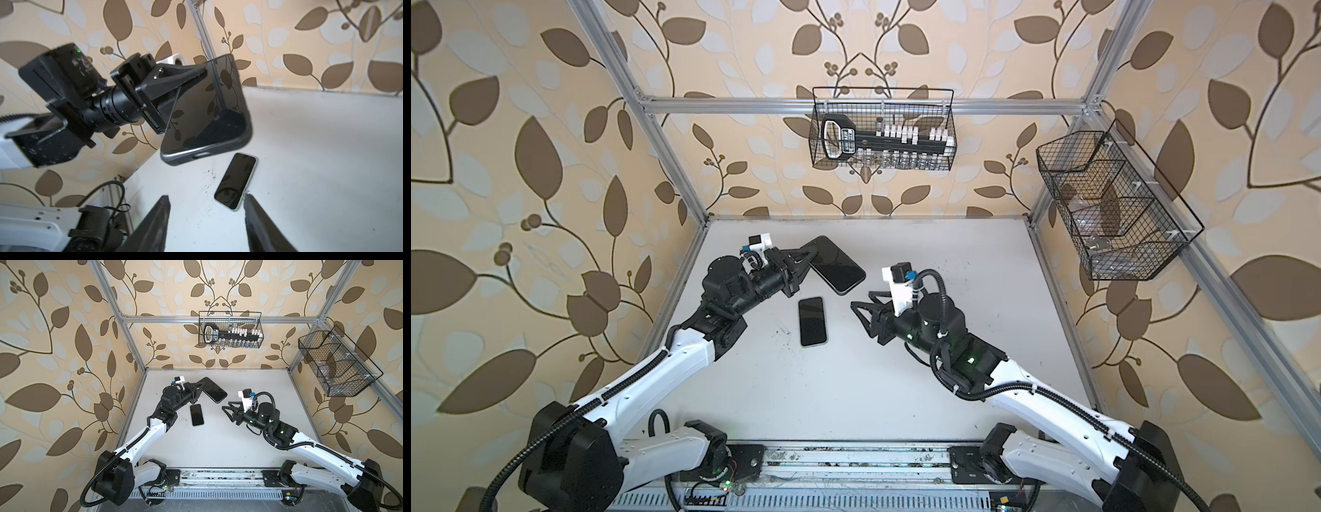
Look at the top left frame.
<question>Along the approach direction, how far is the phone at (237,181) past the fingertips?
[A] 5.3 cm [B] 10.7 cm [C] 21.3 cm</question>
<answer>[C]</answer>
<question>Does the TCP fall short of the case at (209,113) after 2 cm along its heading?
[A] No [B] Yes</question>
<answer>[B]</answer>
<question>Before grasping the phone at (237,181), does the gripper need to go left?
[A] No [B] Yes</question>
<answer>[A]</answer>
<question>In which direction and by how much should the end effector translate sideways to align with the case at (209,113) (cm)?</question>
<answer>Right by 0.4 cm.</answer>
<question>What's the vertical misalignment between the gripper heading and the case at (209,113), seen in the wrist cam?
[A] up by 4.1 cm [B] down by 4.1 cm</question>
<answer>[A]</answer>
